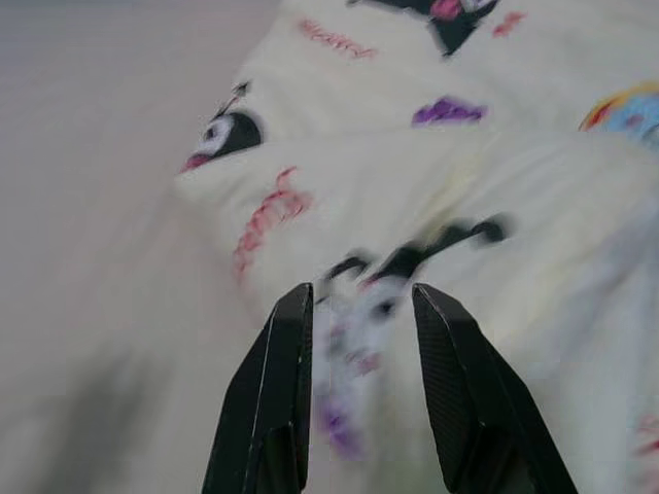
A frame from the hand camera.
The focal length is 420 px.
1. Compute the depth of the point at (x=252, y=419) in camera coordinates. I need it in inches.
2.7 inches or so.
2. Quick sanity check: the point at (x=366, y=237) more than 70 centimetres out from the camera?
no
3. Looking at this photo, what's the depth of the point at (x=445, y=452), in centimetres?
Around 8.5 centimetres.
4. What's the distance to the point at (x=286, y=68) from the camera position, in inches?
Looks like 22.3 inches.
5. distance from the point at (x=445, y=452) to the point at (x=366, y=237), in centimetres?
I'd say 25.3 centimetres.
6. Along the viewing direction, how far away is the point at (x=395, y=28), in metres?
Roughly 0.604 metres.
